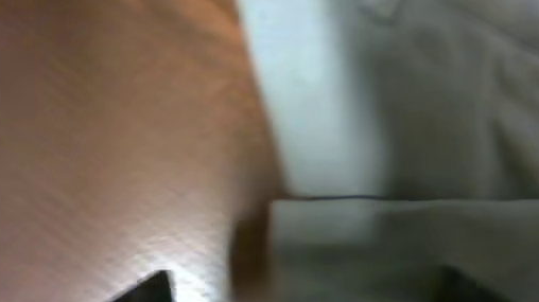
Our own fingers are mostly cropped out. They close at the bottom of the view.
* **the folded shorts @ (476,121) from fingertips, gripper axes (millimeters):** right 71, up 32, forward 66
